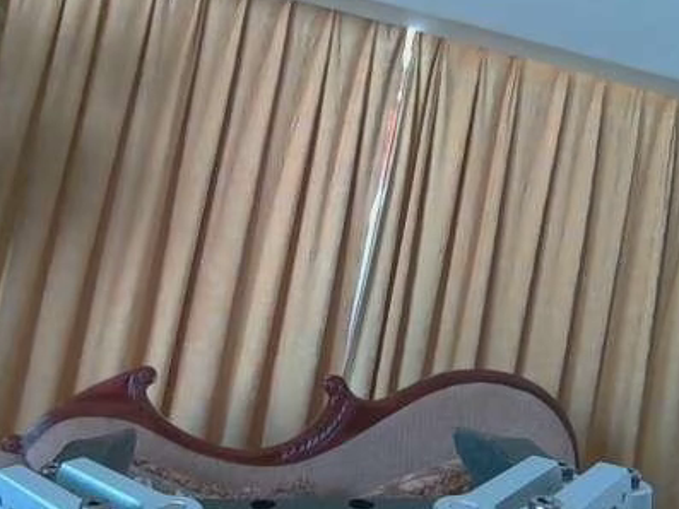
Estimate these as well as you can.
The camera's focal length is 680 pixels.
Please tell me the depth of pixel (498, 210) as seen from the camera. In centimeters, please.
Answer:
It's about 280.6 cm away.
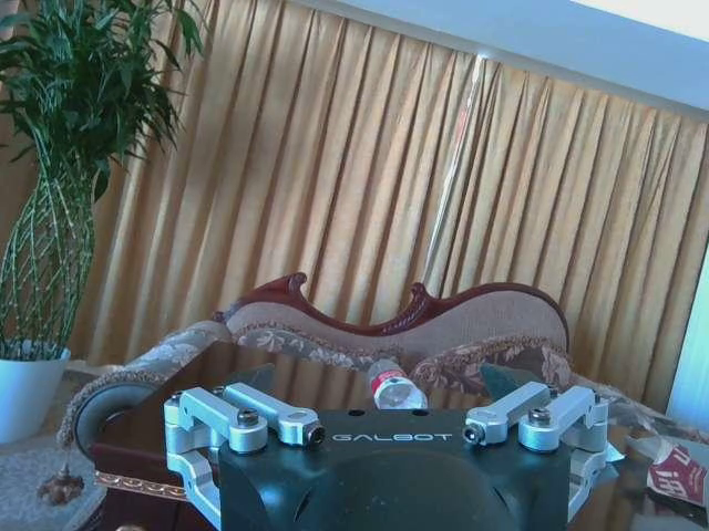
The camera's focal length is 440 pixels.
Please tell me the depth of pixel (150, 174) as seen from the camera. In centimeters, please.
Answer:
It's about 245.2 cm away.
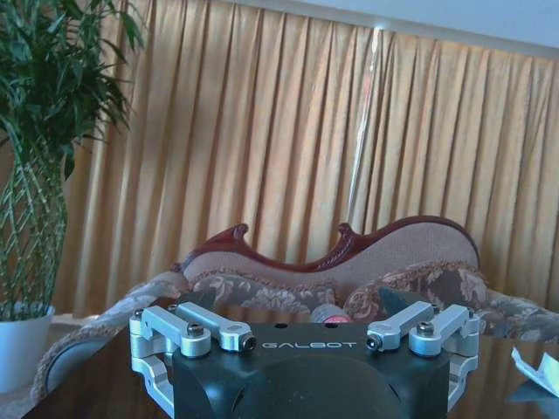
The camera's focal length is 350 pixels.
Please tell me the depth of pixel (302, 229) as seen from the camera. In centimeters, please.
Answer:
It's about 243.0 cm away.
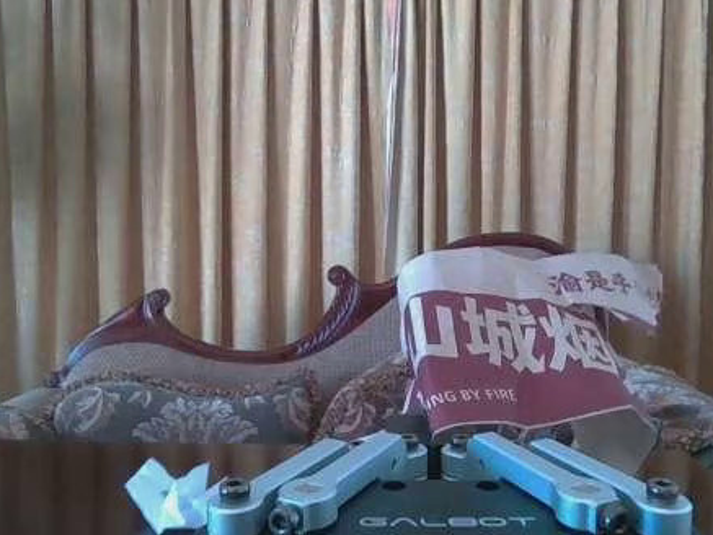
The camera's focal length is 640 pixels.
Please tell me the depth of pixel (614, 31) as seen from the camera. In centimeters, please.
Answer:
It's about 240.6 cm away.
